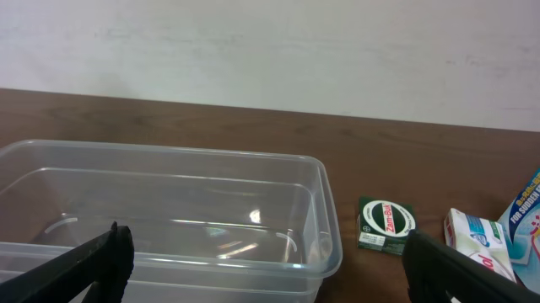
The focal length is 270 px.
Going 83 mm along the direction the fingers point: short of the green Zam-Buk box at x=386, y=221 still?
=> yep
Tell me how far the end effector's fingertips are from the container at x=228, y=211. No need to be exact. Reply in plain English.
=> The distance separating the container at x=228, y=211 from the fingertips is 0.22 m.
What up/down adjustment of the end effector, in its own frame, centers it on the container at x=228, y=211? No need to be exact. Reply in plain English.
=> The gripper's vertical error to the container at x=228, y=211, expressed in its own frame, is 0.12 m down.
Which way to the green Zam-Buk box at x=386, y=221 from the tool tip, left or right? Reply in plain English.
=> With the gripper as reference, the green Zam-Buk box at x=386, y=221 sits to the right.
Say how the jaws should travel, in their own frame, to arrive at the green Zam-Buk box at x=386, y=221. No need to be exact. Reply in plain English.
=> The hand-frame displacement from the fingertips to the green Zam-Buk box at x=386, y=221 is 0.13 m right, 0.12 m down and 0.17 m forward.
